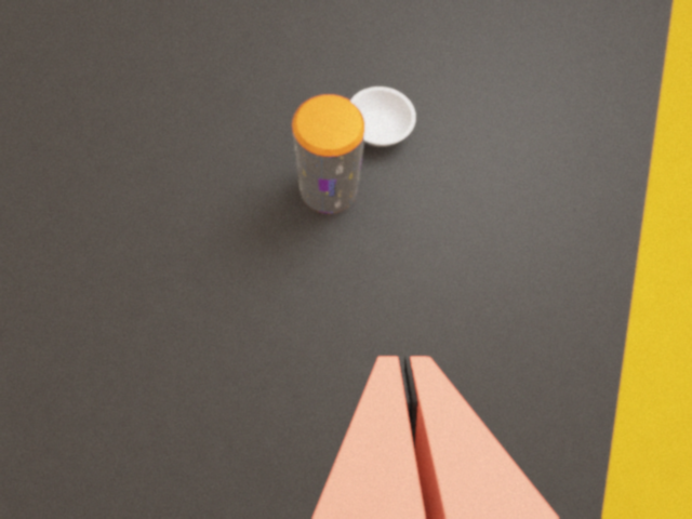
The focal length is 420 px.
Measure the spot at pixel (323,466) to the bowl located at (385,116), straight line. Answer in mm. Use a full sentence. The real-world distance between the spot at pixel (323,466) and the bowl located at (385,116) is approximately 400 mm.
Measure the can located at (329,151) to the spot at pixel (589,51), straight line. Answer in mm. Use a full sentence. The real-world distance between the can located at (329,151) and the spot at pixel (589,51) is approximately 452 mm.
Measure the spot at pixel (189,170) to the spot at pixel (533,482), straight line. Answer in mm. Use a full sentence. The real-world distance between the spot at pixel (189,170) and the spot at pixel (533,482) is approximately 485 mm.
Measure the spot at pixel (185,21) to the spot at pixel (21,252), straight line. Answer in mm. Use a full sentence. The real-world distance between the spot at pixel (185,21) and the spot at pixel (21,252) is approximately 360 mm.
Tell which is farther away: the bowl located at (385,116) or the can located at (329,151). Use a full sentence. Of the bowl located at (385,116) and the can located at (329,151), the one farther from the camera is the bowl.
Judging by depth only, is the spot at pixel (533,482) nearer to the viewer than the spot at pixel (514,242)? Reply YES or NO. YES.
the depth at the spot at pixel (323,466)? Answer in mm. Use a full sentence. The spot at pixel (323,466) appears at a camera distance of 395 mm.
How far is the spot at pixel (189,170) from me, looking through this camera? Answer in mm. Use a full sentence. The estimated depth of the spot at pixel (189,170) from the camera is 495 mm.
